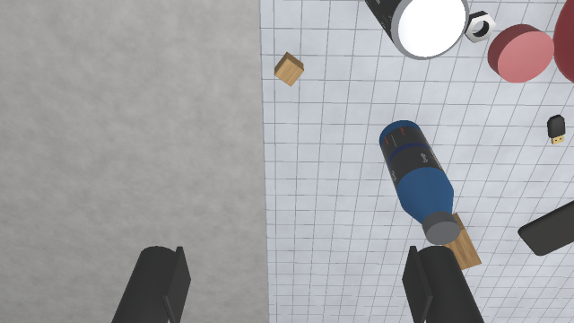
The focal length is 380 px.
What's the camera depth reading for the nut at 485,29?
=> About 38.7 cm.
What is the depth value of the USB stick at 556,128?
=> About 45.3 cm.
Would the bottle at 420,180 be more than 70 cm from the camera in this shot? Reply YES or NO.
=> NO.
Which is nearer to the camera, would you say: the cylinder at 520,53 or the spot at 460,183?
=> The cylinder at 520,53.
